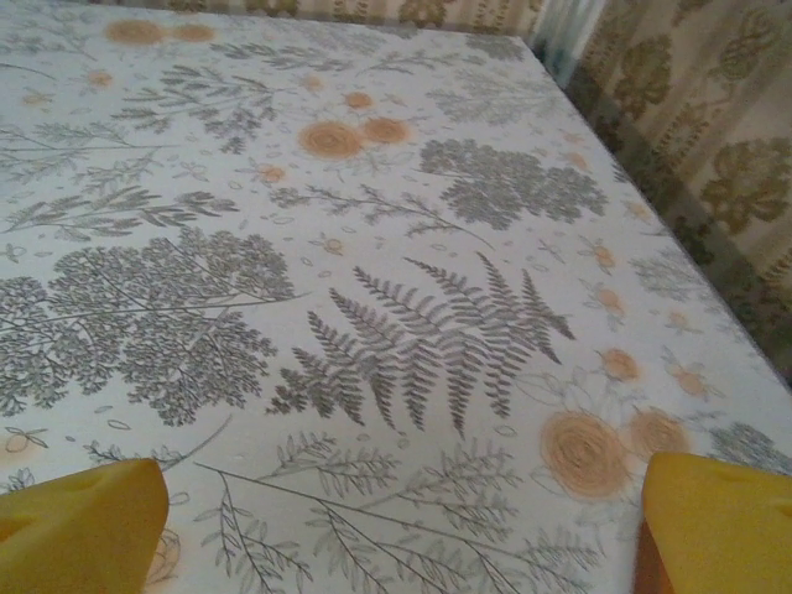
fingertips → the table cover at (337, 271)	169 mm.
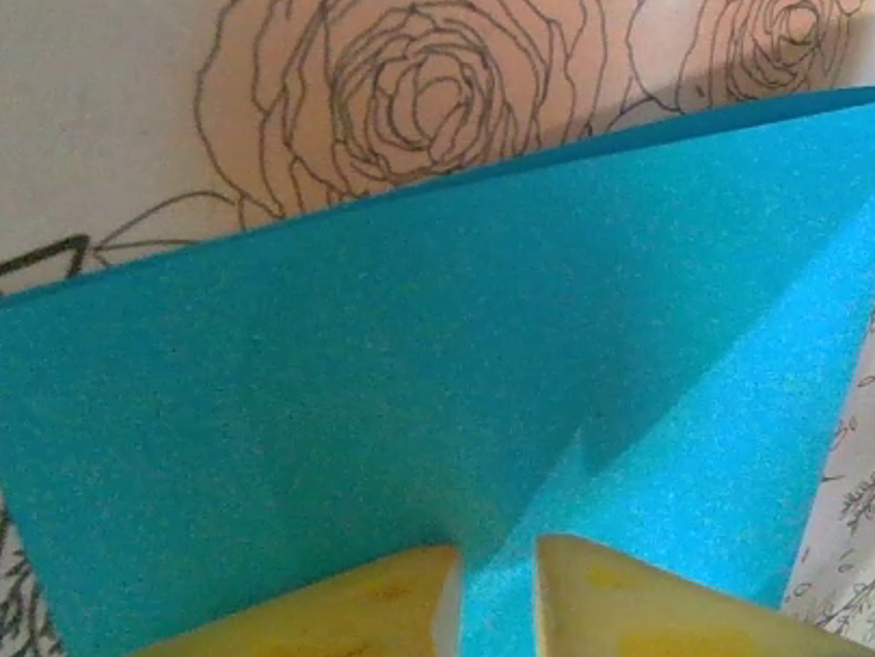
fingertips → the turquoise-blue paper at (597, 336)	30 mm.
